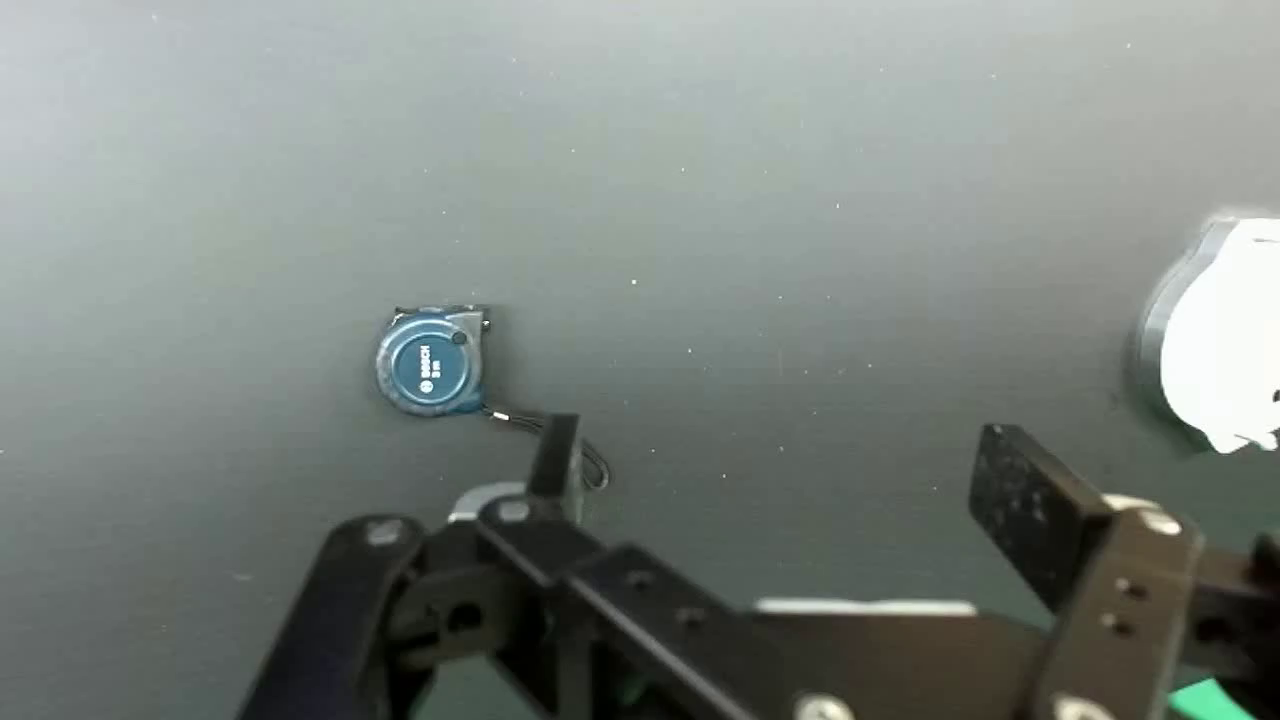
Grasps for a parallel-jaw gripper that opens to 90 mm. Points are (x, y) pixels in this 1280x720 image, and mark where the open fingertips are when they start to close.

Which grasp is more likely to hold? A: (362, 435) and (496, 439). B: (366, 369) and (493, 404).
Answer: B

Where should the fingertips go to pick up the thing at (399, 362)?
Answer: [[362, 352], [499, 356]]

